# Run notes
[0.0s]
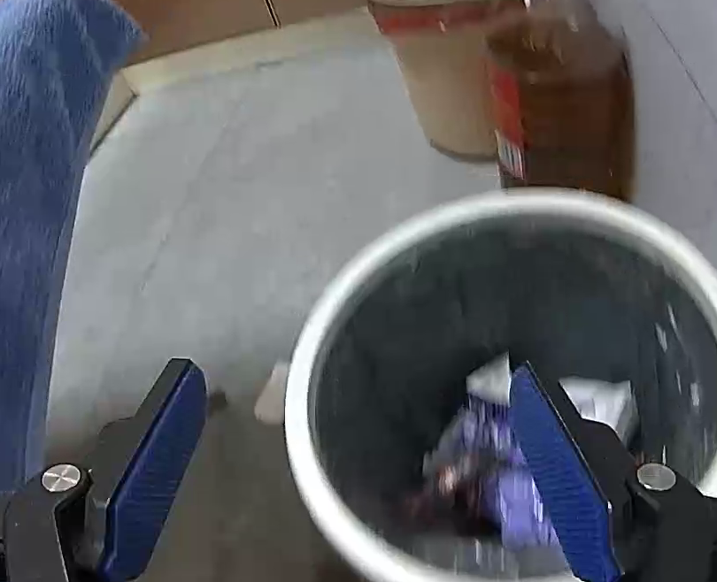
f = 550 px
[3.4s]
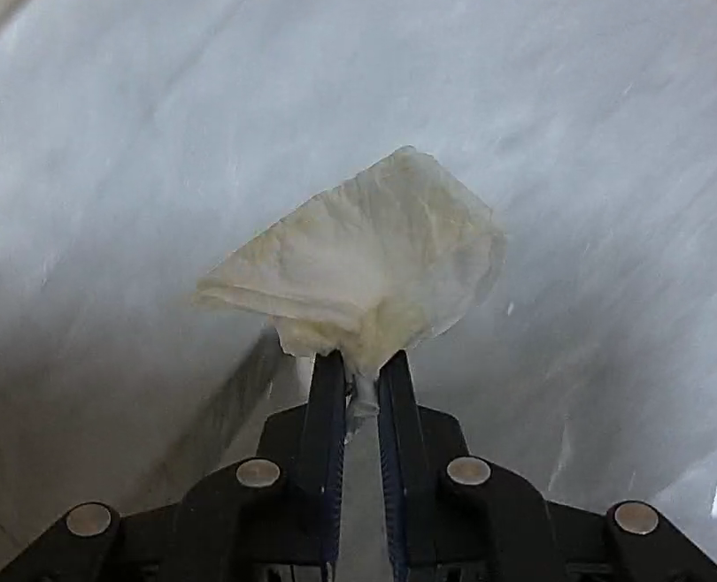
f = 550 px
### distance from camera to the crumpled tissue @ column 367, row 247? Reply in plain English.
The camera is separated from the crumpled tissue @ column 367, row 247 by 0.131 m.

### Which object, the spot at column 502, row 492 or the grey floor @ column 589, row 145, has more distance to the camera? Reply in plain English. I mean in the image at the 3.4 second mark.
Of the spot at column 502, row 492 and the grey floor @ column 589, row 145, the one farther from the camera is the grey floor @ column 589, row 145.

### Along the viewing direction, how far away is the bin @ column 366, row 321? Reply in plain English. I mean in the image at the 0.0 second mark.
From where the picture was taken, the bin @ column 366, row 321 is about 0.338 m away.

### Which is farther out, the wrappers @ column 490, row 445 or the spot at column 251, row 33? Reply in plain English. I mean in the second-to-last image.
Between the spot at column 251, row 33 and the wrappers @ column 490, row 445, the one that lies farther from the camera is the spot at column 251, row 33.

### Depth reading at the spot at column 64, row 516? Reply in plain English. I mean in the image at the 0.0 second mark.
The camera sees the spot at column 64, row 516 at a depth of 0.065 m.

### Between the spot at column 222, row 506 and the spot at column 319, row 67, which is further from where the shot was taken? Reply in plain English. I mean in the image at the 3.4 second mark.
In terms of distance to the camera, between the spot at column 319, row 67 and the spot at column 222, row 506 the larger belongs to the spot at column 319, row 67.

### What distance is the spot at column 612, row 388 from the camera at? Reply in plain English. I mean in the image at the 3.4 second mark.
The spot at column 612, row 388 has a depth from the camera of 0.238 m.

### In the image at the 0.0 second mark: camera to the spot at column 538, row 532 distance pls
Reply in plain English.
The camera sees the spot at column 538, row 532 at a depth of 0.297 m.

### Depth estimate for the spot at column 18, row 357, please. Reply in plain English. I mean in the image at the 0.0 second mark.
The range from the camera to the spot at column 18, row 357 is 0.181 m.

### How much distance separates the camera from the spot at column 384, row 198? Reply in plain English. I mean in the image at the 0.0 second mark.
Seen from the camera, the spot at column 384, row 198 lies at a depth of 0.762 m.

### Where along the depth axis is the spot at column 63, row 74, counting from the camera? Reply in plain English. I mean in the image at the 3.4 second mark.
By my estimate, the spot at column 63, row 74 is 0.424 m from the camera.

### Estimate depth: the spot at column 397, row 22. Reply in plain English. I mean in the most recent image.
The image puts the spot at column 397, row 22 at a depth of 0.364 m.

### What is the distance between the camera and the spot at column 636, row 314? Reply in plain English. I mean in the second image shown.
The spot at column 636, row 314 appears at a camera distance of 0.250 m.

